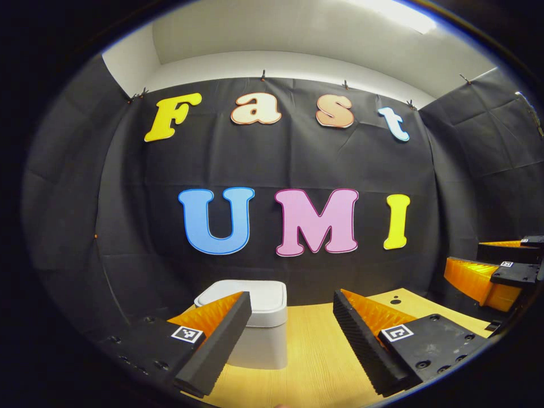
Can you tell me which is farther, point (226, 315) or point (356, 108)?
point (356, 108)

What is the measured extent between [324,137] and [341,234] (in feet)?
1.685

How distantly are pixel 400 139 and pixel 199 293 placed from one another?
141.0 cm

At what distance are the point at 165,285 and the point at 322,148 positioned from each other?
106.8 centimetres

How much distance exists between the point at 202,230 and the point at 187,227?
71 millimetres

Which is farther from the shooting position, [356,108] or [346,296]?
[356,108]

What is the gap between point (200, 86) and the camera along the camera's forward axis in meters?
0.768

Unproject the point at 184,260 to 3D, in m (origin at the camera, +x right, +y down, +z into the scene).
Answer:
(-0.404, 0.282, 0.720)

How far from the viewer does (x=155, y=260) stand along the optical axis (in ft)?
2.331

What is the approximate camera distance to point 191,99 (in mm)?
755

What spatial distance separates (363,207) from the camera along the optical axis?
74.5cm

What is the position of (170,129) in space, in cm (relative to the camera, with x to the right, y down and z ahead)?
(-51.5, -41.8, 72.8)

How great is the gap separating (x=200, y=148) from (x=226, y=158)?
0.470ft

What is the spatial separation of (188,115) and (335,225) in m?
0.926

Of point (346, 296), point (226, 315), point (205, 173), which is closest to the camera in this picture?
point (226, 315)

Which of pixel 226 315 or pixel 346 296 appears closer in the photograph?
pixel 226 315

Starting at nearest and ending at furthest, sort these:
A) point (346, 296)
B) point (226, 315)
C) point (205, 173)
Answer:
1. point (226, 315)
2. point (346, 296)
3. point (205, 173)

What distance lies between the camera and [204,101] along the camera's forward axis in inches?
29.93

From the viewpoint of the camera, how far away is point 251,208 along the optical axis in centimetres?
73.1

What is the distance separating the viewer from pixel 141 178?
0.695m

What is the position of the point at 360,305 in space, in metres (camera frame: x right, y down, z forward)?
(0.059, 0.080, 0.095)

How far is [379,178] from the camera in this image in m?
0.758

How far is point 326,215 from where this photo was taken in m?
0.734
